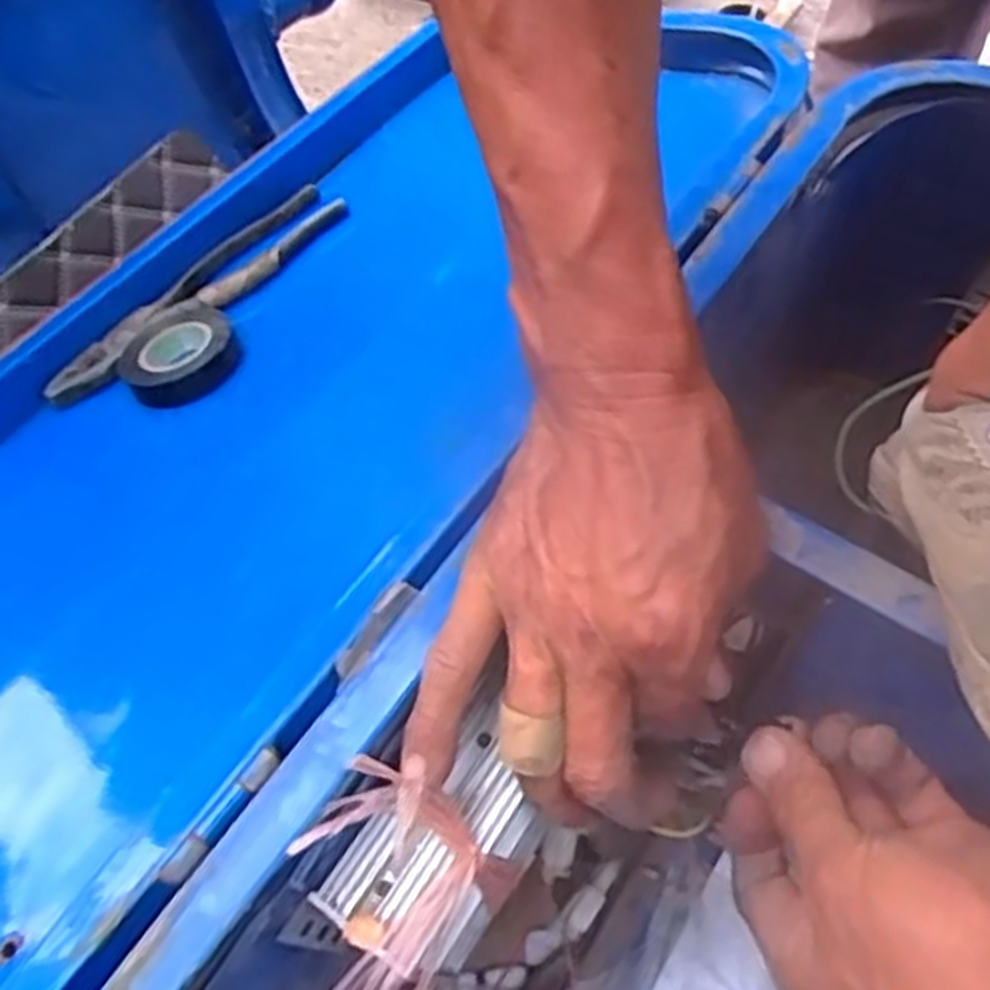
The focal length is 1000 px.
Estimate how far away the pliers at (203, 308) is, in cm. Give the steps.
Edges: (68, 406), (337, 198)
Actual size across the line of sight ≈ 19.4 cm
Size in the image = √((337 - 68)² + (406 - 198)²) = 340 px
Depth = focal length · actual size / size in the image = 1000 · 19.4 / 340 = 57.1 cm
